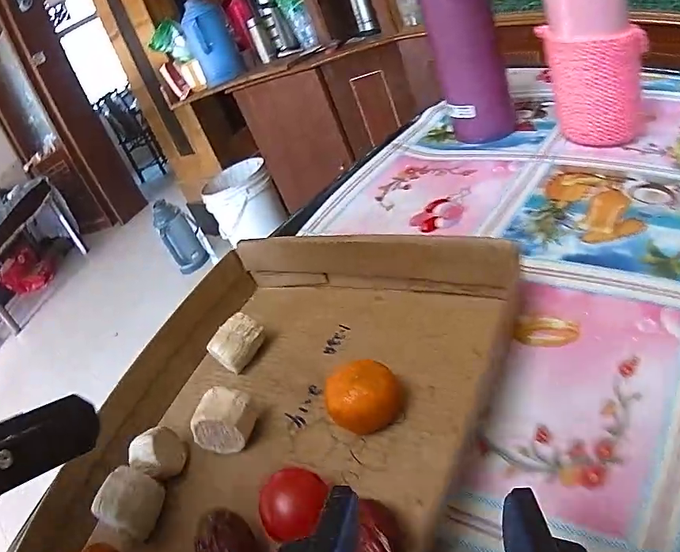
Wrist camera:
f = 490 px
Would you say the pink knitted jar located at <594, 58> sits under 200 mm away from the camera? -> Nope.
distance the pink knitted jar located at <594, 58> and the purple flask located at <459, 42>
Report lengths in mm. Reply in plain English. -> Around 119 mm, point to point.
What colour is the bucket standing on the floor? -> White
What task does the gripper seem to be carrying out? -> Picking up or sorting food items
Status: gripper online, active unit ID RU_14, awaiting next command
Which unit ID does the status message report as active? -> RU_14
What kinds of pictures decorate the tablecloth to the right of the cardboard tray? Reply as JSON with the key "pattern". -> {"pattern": "flowers and fruit"}
